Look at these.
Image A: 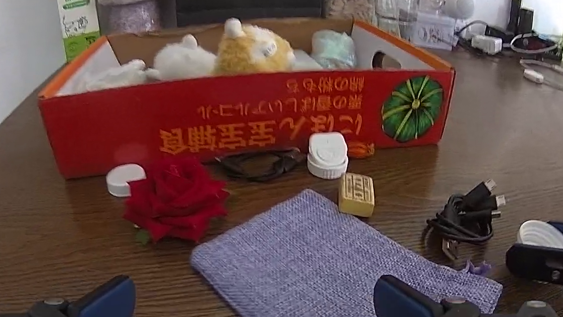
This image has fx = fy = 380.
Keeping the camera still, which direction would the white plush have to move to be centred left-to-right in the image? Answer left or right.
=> right
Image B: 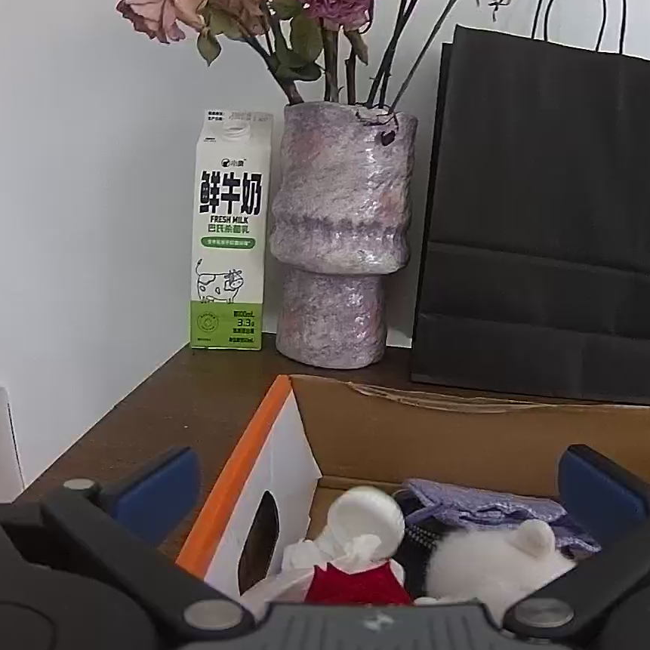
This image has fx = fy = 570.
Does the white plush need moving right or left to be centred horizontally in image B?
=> left
